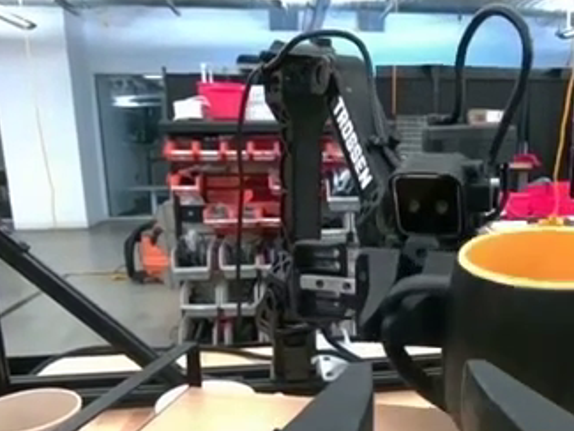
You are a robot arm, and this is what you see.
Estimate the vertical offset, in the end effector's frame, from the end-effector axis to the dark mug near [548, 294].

2.6 cm down

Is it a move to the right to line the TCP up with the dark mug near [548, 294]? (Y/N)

Y

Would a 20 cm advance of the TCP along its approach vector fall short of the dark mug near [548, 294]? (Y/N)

N

